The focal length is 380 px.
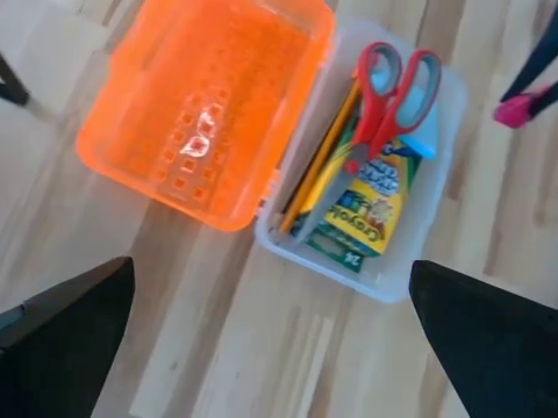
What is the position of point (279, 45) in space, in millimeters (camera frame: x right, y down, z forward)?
(0, -149, 344)

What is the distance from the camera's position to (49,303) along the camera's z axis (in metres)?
0.07

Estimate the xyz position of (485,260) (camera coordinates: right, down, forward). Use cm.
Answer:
(19.7, 5.0, 37.7)

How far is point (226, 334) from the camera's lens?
0.947 ft

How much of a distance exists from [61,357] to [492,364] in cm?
8.7

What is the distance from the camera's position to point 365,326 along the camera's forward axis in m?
0.33

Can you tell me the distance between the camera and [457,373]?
0.09m

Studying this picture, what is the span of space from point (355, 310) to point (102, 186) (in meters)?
0.23

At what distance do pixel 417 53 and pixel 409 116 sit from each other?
1.94 inches

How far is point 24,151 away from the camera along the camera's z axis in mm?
263

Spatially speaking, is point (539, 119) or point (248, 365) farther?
point (539, 119)

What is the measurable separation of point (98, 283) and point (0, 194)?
0.24m

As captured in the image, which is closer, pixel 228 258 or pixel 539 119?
pixel 228 258

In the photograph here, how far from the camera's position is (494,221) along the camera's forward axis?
0.39 metres

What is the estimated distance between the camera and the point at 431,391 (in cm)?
33.6

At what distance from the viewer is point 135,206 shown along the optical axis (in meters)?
0.28

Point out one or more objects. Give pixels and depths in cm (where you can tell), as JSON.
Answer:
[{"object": "scissors", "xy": [391, 86], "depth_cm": 31.3}, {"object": "clear box", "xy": [428, 203]}]
